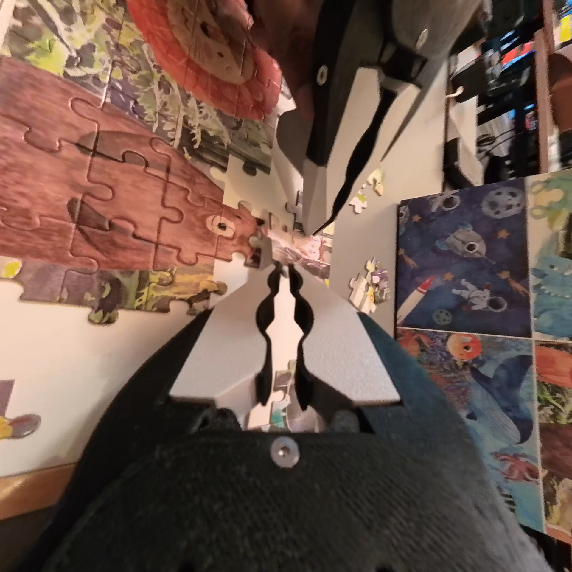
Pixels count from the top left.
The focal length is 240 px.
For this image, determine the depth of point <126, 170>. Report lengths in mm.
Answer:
It's roughly 117 millimeters from the lens.
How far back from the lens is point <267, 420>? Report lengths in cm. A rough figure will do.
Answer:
Depth: 16 centimeters.
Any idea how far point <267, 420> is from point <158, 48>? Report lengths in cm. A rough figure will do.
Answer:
It's about 23 centimeters.
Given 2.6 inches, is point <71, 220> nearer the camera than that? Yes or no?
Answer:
No
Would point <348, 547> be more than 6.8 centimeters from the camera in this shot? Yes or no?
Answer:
No
